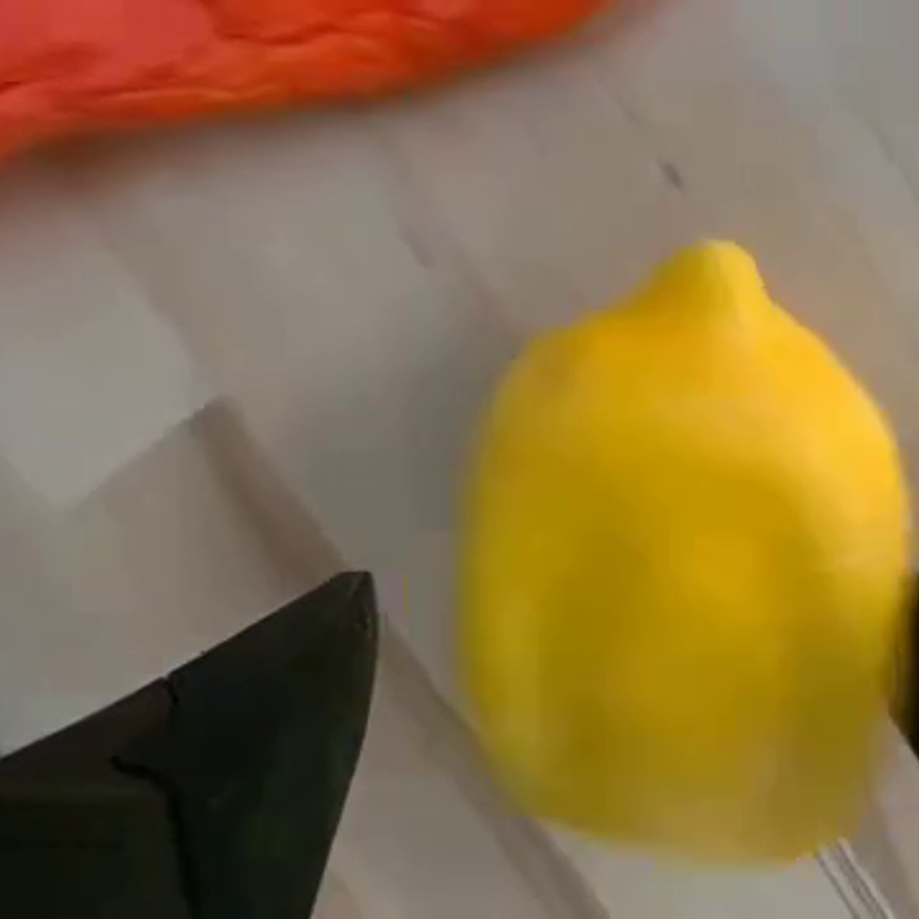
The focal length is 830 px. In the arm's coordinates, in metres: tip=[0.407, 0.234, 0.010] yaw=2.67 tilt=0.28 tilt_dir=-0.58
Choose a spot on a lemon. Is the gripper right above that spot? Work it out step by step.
Lemon: at (685, 552)
Going straight down, the gripper lands at: (628, 601)
Error right in the image ≈ 0.008 m
Error up in the image ≈ 0.012 m
Image right, in the arm's axes = (cos(yaw), sin(yaw)) = (cos(2.67), sin(2.67)) = (-0.891, 0.454)
Image up, in the arm's axes = (-sin(yaw), cos(yaw)) = (-0.454, -0.891)
Move = error right * image right + error up * image up = 0.008 * (-0.891, 0.454) + 0.012 * (-0.454, -0.891) = (-0.013, -0.007) m
Goal = tip + move = (0.407, 0.234) + (-0.013, -0.007) = (0.394, 0.227) m
Length of the move = sqrt((-0.013)^2 + (-0.007)^2) = 0.015 m
Lined up (within 0.02 m)? 0.015 < 0.02, so yes
